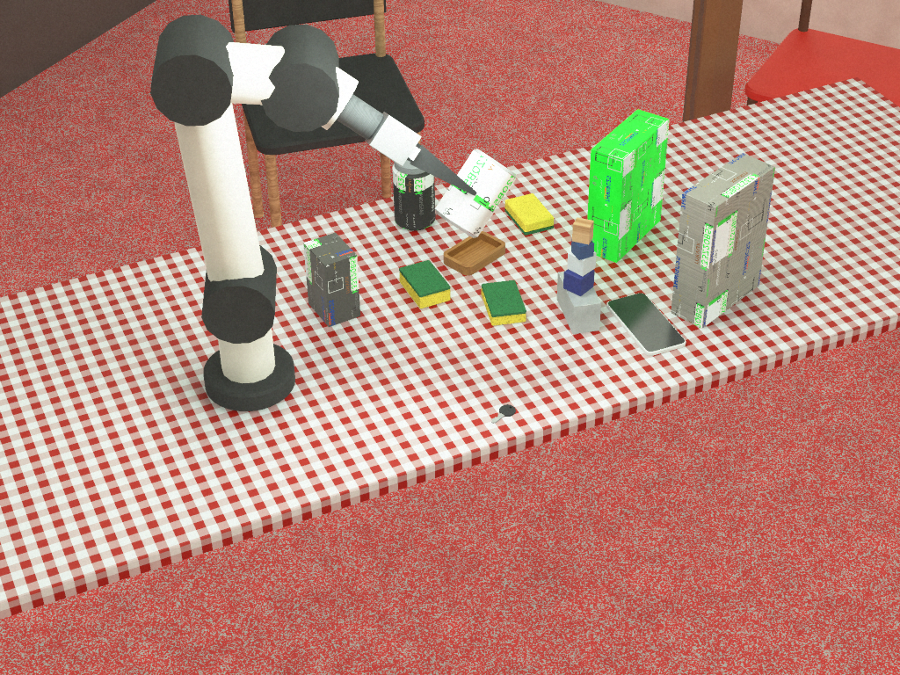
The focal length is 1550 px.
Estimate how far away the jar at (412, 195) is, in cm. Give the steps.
True size ~ 7.1 cm
Edge pixels: (394, 195), (434, 195)
Size in the image = 434 - 394 = 40 px
Depth = focal length * true size / size in the image = 1550 * 7.1 / 40 = 275.1 cm
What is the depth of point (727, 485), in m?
3.586
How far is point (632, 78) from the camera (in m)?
5.117
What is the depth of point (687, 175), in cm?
290.4
